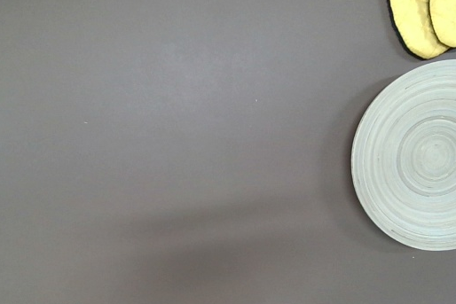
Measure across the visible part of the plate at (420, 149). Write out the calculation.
True size ≈ 28.8 cm
Edge pixels: (419, 67), (419, 248)
Size in the image = 248 - 67 = 181 px
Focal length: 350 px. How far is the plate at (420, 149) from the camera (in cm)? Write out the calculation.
Depth = focal length × true size / size in the image = 350 × 28.8 / 181 = 55.7 cm
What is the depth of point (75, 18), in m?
0.533
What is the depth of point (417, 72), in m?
0.520
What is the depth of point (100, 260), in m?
0.591
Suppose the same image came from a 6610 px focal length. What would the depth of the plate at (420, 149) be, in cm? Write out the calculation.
Depth = focal length × true size / size in the image = 6610 × 28.8 / 181 = 1051.8 cm
